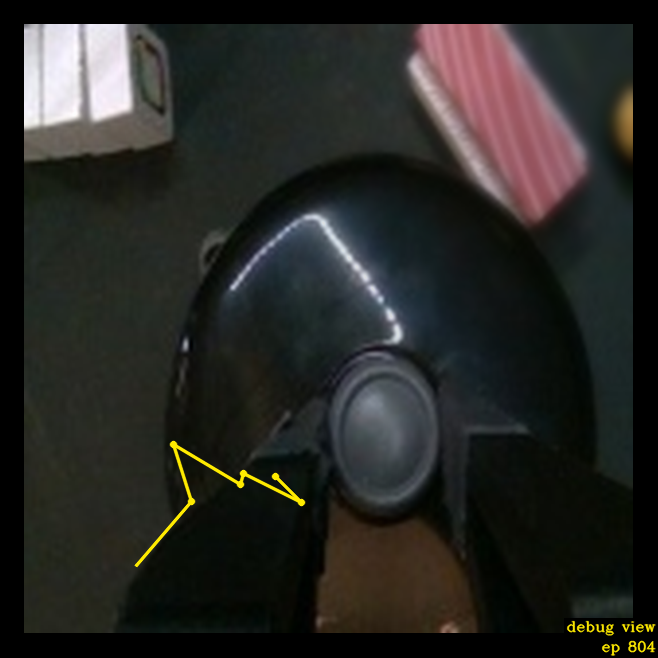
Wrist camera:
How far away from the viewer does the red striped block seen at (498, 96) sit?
Approx. 23.8 centimeters.
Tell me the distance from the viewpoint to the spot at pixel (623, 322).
Approx. 23.8 centimeters.
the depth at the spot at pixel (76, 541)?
Approx. 30.8 centimeters.
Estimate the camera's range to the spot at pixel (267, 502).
Approx. 9.7 centimeters.
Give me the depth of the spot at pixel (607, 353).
Approx. 23.9 centimeters.
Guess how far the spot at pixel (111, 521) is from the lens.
Approx. 30.2 centimeters.
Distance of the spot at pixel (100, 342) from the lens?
Approx. 31.0 centimeters.
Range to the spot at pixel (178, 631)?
Approx. 7.2 centimeters.
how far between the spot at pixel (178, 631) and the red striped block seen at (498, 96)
Approx. 20.9 centimeters.
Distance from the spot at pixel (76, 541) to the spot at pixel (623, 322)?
Approx. 26.5 centimeters.
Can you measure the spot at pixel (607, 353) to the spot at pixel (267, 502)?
Approx. 18.6 centimeters.
